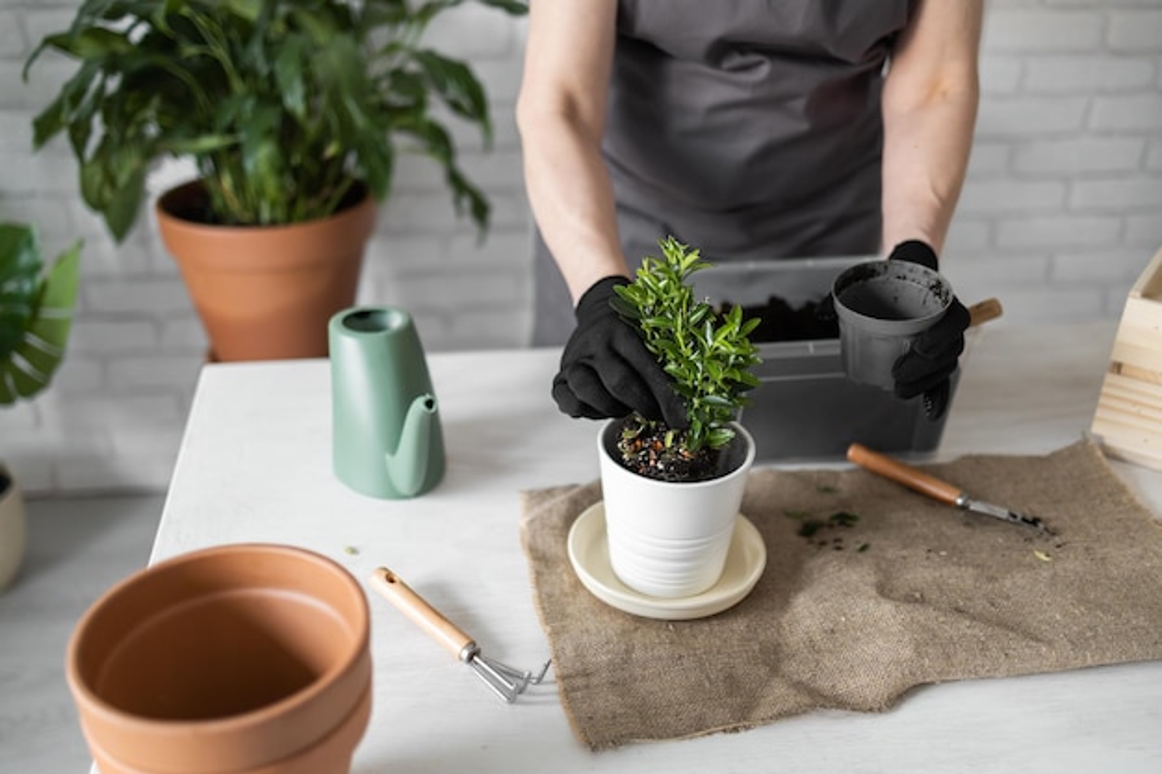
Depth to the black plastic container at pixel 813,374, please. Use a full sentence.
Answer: Looking through the camera, the black plastic container at pixel 813,374 is about 145.6 cm away.
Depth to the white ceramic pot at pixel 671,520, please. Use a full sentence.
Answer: Looking through the camera, the white ceramic pot at pixel 671,520 is about 124.5 cm away.
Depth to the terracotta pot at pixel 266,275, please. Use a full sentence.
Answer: Looking through the camera, the terracotta pot at pixel 266,275 is about 225.4 cm away.
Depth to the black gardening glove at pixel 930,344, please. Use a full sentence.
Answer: Looking through the camera, the black gardening glove at pixel 930,344 is about 131.4 cm away.
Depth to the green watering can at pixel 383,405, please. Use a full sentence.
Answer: Looking through the camera, the green watering can at pixel 383,405 is about 139.3 cm away.
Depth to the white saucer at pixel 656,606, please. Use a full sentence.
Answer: Looking through the camera, the white saucer at pixel 656,606 is about 127.6 cm away.
